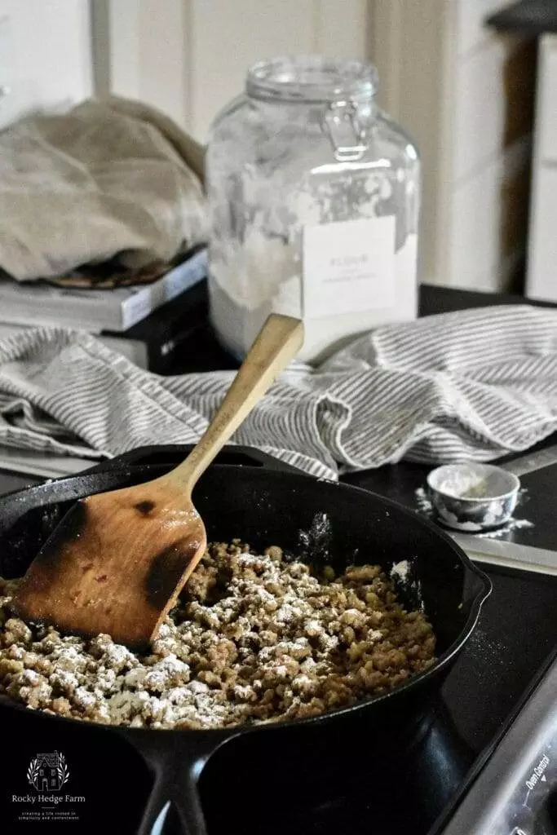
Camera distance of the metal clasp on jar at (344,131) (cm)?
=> 149.5
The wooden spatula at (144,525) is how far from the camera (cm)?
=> 118.2
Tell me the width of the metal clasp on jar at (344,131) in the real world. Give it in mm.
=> 28
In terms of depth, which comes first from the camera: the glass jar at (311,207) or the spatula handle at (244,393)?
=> spatula handle
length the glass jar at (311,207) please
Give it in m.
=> 0.244
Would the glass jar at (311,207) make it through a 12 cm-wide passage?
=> no
